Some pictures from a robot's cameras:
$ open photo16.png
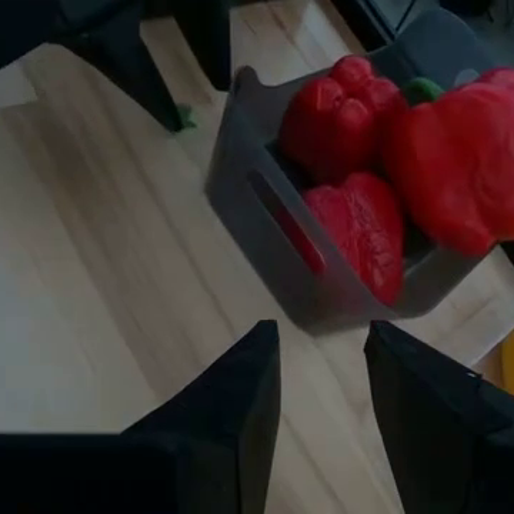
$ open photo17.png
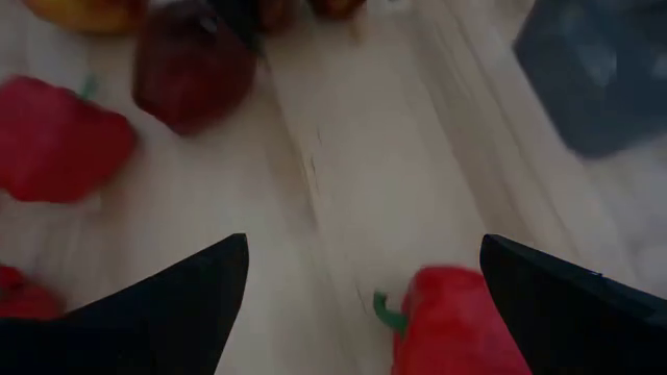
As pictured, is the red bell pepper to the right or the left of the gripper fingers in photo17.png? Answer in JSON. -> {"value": "left"}
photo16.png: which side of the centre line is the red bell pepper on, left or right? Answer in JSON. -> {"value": "right"}
